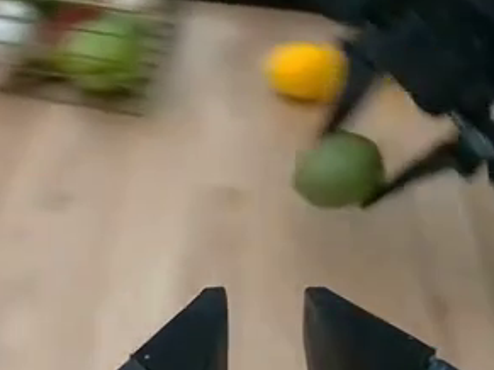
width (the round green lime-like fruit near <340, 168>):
5.4 cm.
